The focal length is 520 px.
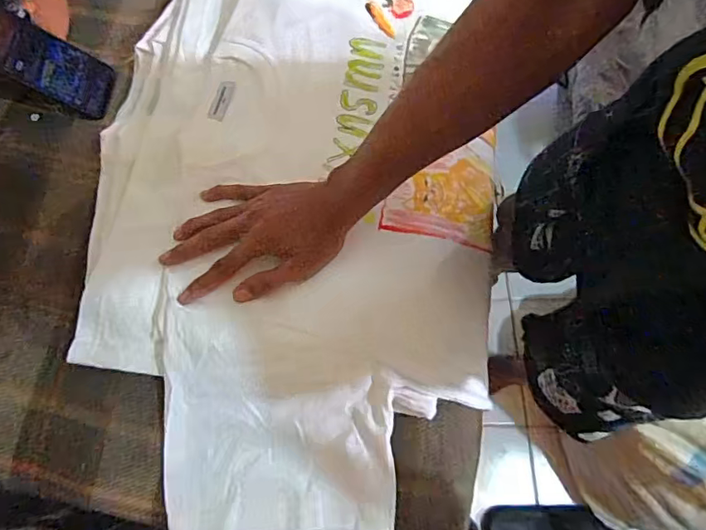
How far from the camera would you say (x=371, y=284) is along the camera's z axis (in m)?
0.524

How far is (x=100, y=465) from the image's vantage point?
490 millimetres

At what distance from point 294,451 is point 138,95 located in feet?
1.461

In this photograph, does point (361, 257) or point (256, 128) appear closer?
point (361, 257)

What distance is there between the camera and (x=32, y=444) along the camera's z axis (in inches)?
19.30

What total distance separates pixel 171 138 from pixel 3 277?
239 mm

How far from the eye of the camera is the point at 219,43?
616 millimetres

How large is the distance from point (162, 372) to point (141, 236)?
0.143m

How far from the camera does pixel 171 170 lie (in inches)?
21.75

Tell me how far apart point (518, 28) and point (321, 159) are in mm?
267

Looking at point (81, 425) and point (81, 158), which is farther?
point (81, 158)

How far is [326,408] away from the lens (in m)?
0.486

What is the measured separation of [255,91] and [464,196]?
0.896ft

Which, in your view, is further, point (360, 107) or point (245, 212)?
point (360, 107)

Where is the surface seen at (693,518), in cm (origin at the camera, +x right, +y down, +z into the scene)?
(62.0, 46.1, 104.0)

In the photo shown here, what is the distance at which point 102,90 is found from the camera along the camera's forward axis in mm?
614

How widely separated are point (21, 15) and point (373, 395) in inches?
23.61

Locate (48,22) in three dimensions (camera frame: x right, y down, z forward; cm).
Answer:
(-40.0, -31.8, 63.1)

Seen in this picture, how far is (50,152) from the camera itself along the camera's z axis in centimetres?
58.4

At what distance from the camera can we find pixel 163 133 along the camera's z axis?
56.9cm

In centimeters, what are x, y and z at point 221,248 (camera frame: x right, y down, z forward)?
(-13.3, -1.8, 51.0)
